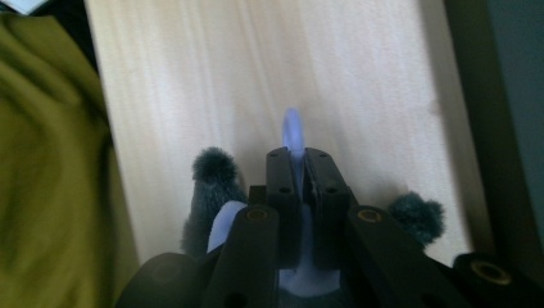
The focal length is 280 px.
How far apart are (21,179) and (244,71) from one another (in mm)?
186

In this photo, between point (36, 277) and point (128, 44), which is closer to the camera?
point (128, 44)

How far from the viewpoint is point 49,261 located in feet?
0.64

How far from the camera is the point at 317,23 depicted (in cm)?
11.9

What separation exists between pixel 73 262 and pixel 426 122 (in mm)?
236

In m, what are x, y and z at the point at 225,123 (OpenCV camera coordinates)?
(-0.022, -0.014, 0.132)

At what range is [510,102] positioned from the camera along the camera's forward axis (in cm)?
10.2

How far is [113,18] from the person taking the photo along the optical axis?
14.5cm

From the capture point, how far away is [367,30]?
0.11m

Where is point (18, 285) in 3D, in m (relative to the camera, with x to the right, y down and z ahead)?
(-0.173, 0.090, 0.190)

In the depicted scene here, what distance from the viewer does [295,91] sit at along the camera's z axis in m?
0.12

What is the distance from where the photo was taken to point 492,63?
0.323ft

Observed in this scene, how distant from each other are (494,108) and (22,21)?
356mm

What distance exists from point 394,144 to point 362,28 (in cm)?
5.0

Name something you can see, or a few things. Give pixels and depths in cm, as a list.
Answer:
- grey-and-blue plush toy (214, 186): 11.4 cm

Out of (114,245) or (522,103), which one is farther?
(114,245)

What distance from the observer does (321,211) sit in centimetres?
7.5
